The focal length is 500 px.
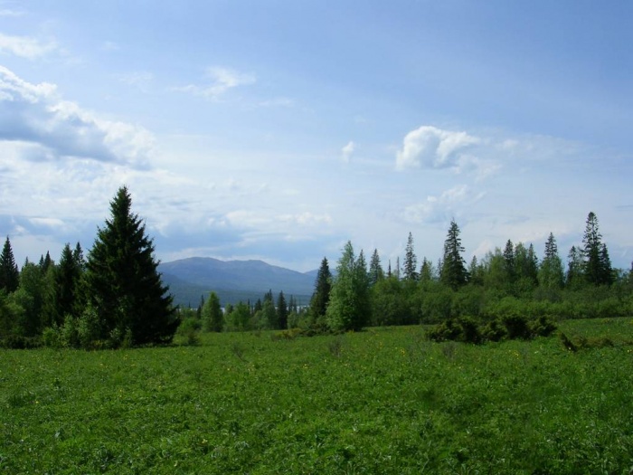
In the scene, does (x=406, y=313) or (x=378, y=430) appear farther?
(x=406, y=313)

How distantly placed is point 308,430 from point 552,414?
17.3 ft

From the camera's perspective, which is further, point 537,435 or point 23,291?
point 23,291

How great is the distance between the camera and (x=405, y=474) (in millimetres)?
8008

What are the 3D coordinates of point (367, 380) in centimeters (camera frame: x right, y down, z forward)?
(141, 396, 1390)

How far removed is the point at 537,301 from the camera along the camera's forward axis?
61.0 m

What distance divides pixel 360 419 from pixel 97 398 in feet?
23.7

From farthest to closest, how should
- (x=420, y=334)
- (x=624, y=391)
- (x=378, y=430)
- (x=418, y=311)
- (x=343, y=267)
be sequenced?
(x=418, y=311) → (x=343, y=267) → (x=420, y=334) → (x=624, y=391) → (x=378, y=430)

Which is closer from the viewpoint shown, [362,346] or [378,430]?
[378,430]

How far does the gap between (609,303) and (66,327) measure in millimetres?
52325

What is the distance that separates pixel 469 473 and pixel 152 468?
5.26 metres

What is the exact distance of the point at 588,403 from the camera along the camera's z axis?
11.3 metres

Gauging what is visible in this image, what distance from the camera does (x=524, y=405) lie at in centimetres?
1139

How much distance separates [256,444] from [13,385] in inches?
419

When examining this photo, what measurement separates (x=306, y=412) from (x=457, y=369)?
5.71 meters

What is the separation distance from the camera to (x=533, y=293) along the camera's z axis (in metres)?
70.2

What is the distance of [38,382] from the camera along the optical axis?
53.5 feet

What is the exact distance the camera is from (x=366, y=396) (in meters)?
12.4

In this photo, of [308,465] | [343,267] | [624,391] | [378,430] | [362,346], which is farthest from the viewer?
[343,267]

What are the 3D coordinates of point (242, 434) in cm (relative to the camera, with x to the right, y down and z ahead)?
(-145, 387, 987)

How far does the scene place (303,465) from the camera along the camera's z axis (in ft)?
27.1

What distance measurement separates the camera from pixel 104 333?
31.6 metres

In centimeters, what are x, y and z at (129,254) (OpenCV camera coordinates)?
(-1211, 111, 3256)
